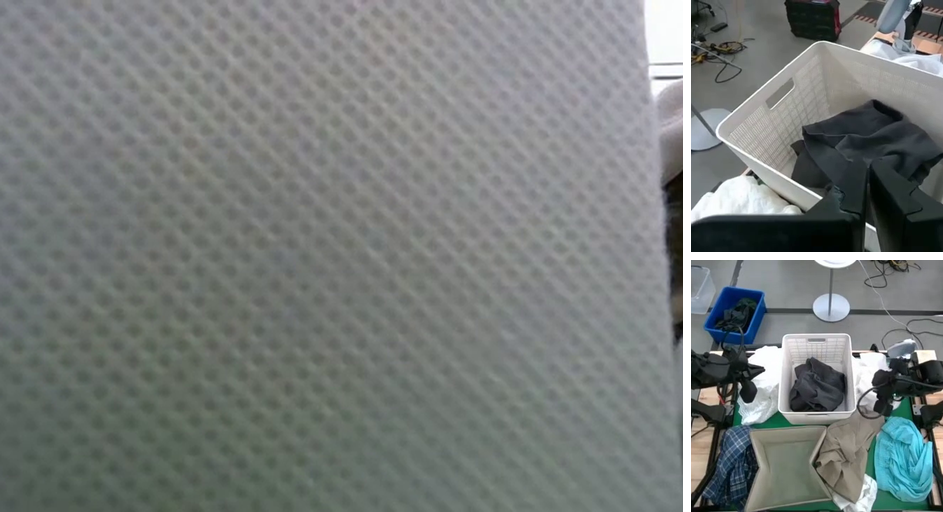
[INFO] the dark grey garment near (869, 143) lateral offset from the jaws: 3 cm to the right
[INFO] required lateral move for the basket near (922, 91): Right
[INFO] approach-axis distance from the gripper tips to the dark grey garment near (869, 143): 27 cm
[INFO] TCP to the basket near (922, 91) along tool axis: 35 cm
